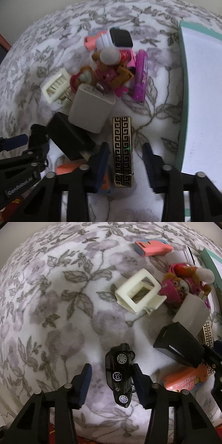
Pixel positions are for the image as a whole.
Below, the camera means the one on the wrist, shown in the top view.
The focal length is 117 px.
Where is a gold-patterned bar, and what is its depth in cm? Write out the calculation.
Location: (122, 150)
Endpoints: (112, 152), (132, 151)
Size in pixels = sqrt((132 - 112)^2 + (152 - 151)^2) = 20 px
Physical size ≈ 2.1 cm
Depth = focal length * physical size / size in pixels = 117 * 2.1 / 20 = 12.3 cm
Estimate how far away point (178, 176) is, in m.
0.064
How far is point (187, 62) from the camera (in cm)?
15.1
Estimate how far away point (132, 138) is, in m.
0.137
